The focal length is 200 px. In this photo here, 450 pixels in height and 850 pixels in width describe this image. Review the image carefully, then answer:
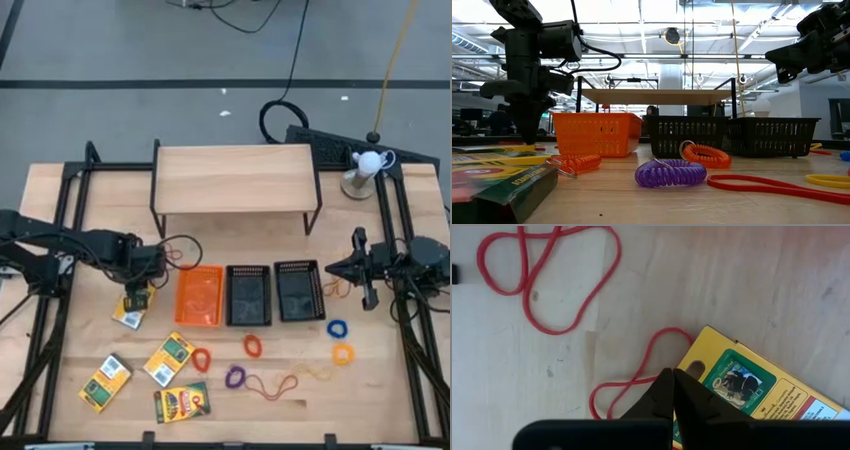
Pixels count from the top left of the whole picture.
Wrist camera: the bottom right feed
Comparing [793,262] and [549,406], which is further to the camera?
[549,406]

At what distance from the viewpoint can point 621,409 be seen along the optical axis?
12.7 cm

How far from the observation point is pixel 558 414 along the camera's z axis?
129mm

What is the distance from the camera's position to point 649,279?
0.109 metres

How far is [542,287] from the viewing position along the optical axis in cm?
11.2

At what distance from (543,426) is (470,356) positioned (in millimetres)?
126

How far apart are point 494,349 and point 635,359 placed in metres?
0.085

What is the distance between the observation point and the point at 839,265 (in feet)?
0.346

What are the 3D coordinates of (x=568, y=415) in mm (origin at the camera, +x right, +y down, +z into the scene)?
(-53, 48, 128)

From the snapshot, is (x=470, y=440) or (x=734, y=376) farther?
(x=470, y=440)

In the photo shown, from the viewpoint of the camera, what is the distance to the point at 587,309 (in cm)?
11.4

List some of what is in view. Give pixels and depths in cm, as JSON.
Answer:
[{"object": "flat yellow-and-green cardboard crayon box", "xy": [756, 389], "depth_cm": 11.3}]

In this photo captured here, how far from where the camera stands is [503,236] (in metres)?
0.106

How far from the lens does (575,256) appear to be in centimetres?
10.8

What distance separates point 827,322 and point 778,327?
0.089 feet

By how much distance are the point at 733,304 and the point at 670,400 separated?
0.069 meters

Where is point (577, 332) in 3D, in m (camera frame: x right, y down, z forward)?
(-0.043, -0.005, 0.116)
